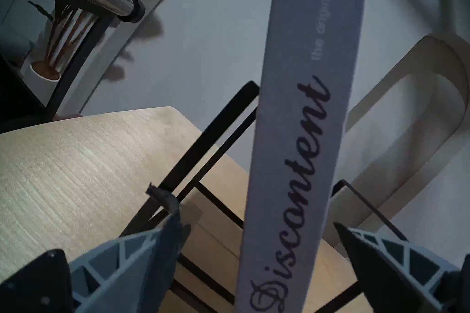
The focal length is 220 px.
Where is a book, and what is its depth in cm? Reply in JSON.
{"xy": [295, 180], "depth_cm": 7.8}
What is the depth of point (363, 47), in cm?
118.7
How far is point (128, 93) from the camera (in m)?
1.376
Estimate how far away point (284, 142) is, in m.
0.075
